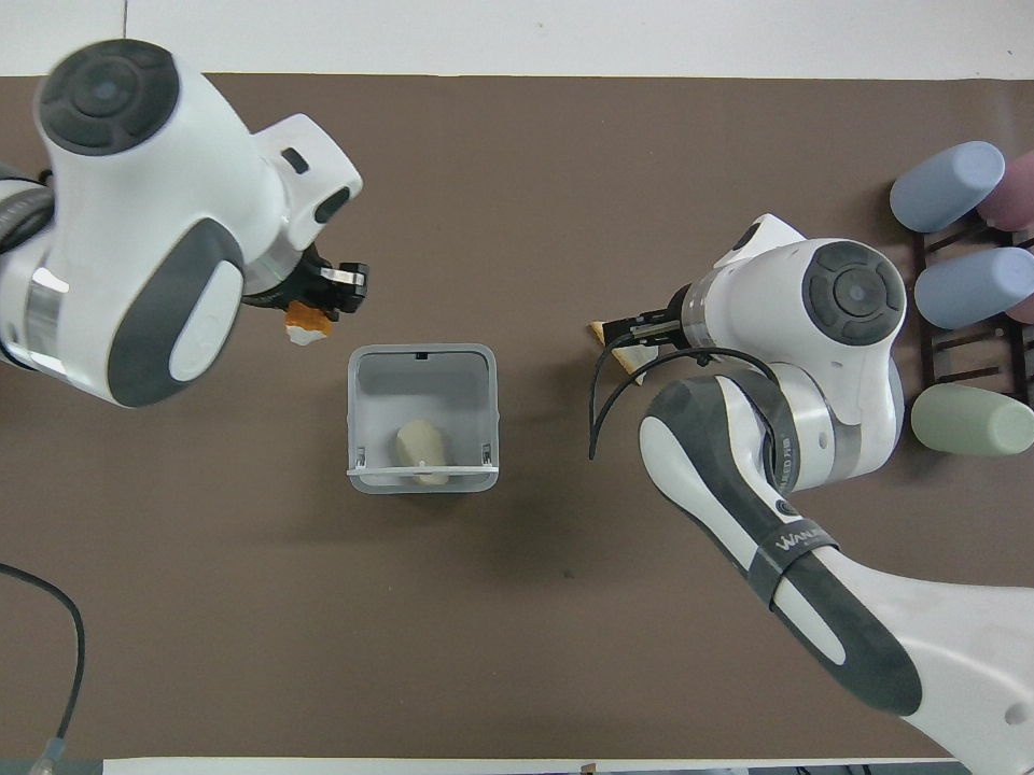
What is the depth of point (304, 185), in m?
0.48
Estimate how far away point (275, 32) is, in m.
0.91
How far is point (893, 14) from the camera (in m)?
0.92
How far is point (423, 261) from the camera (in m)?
0.88
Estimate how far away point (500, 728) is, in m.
0.81
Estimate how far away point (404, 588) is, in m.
0.83
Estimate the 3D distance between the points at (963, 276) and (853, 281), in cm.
42.0
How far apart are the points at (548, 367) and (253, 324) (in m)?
0.35
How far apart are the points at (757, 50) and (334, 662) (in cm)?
88.7
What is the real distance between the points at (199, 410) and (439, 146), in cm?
42.3
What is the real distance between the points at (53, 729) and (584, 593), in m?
0.60
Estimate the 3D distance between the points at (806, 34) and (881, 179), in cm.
20.3
